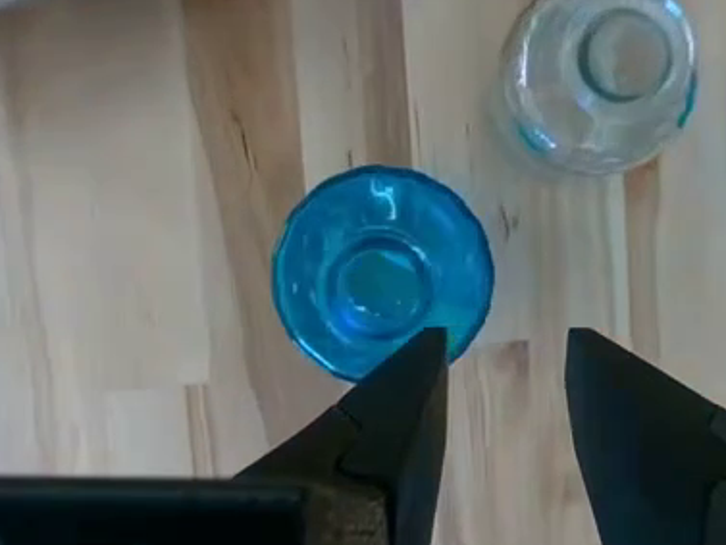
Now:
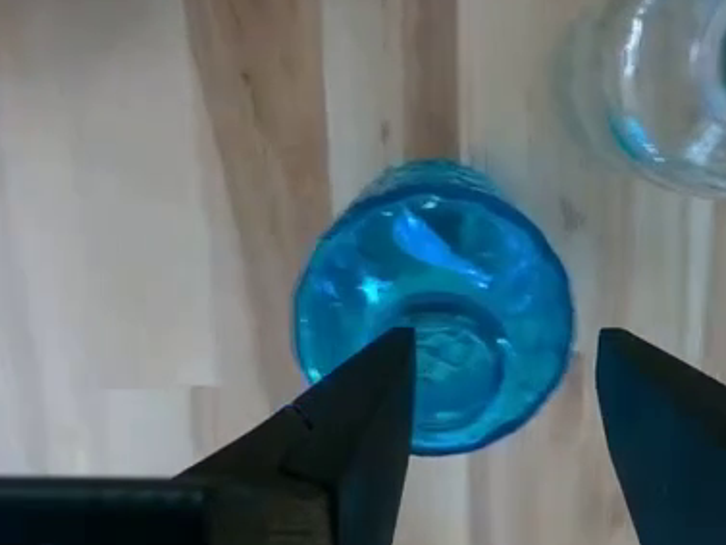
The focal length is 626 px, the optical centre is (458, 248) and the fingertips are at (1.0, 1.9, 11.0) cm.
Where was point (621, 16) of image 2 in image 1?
[514, 43]
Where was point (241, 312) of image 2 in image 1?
[232, 317]
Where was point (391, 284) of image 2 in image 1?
[347, 248]
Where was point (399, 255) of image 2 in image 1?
[352, 221]
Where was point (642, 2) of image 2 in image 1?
[527, 31]
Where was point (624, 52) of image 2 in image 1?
[518, 69]
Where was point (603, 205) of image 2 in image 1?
[535, 212]
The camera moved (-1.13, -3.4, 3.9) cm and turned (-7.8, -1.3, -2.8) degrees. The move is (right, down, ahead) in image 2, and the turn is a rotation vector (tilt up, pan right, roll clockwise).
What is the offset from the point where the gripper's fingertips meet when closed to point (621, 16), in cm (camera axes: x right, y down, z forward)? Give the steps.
In image 1: (514, 43)
Lens distortion: small
Corrected for the turn = (514, 43) rotated by (7.8, 1.3, 2.8) degrees = (545, -53)
Parallax in x = 545 − 621 = -76 px
Pixels from centre = 545 − 458 = 87 px
Depth = (focal length × move right − pixels from centre × move ahead) ÷ parallax = (626 × (-1.13) − 87 × 3.9) ÷ (-76) = (-707.38 − 339.3) ÷ (-76) = -1046.68 ÷ (-76) = 13.8 cm
Right of the camera = (x − centre x) × depth ÷ focal length = (621 − 458) × 13.8 ÷ 626 = 3.6 cm
Down from the camera = (y − centre y) × depth ÷ focal length = (16 − 248) × 13.8 ÷ 626 = -5.1 cm
From the fingertips = (right, down, depth) − fingertips = (3.6, -5.1, 13.8) − (1.0, 1.9, 11.0) = (2.6, -7.0, 2.8) cm
Between the fingers? no
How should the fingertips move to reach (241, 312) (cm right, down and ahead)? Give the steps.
In image 1: (232, 317)
Lens distortion: small
Corrected for the turn = (232, 317) rotated by (7.8, 1.3, 2.8) degrees = (248, 221)
Parallax in y = 221 − 312 = -91 px
Pixels from centre = 221 − 248 = -27 px
Depth = (focal length × move down − pixels from centre × move ahead) ÷ parallax = (626 × (-3.4) − (-27) × 3.9) ÷ (-91) = (-2128.4 − (-105.3)) ÷ (-91) = -2023.1 ÷ (-91) = 22.2 cm
Right of the camera = (x − centre x) × depth ÷ focal length = (241 − 458) × 22.2 ÷ 626 = -7.7 cm
Down from the camera = (y − centre y) × depth ÷ focal length = (312 − 248) × 22.2 ÷ 626 = 2.3 cm
From the fingertips = (right, down, depth) − fingertips = (-7.7, 2.3, 22.2) − (1.0, 1.9, 11.0) = (-8.7, 0.4, 11.2) cm
Between the fingers? no
